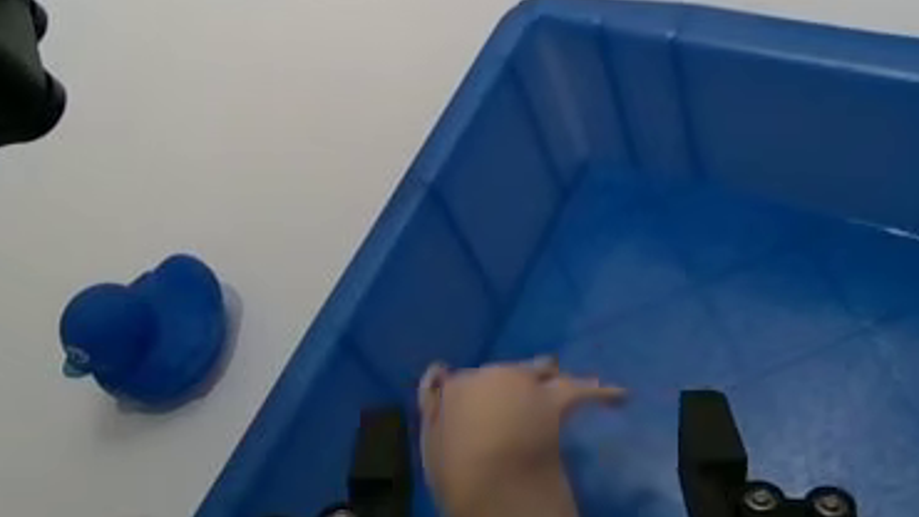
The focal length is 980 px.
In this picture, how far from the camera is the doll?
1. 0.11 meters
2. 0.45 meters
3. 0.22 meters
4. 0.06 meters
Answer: 3
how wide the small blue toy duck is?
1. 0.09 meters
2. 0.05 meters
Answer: 2
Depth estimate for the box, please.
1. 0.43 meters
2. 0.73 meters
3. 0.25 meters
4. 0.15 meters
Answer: 3
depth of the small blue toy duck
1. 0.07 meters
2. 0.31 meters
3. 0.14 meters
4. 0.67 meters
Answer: 2
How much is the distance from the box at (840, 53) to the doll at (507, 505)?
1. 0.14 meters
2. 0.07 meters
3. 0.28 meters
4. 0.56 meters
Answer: 1
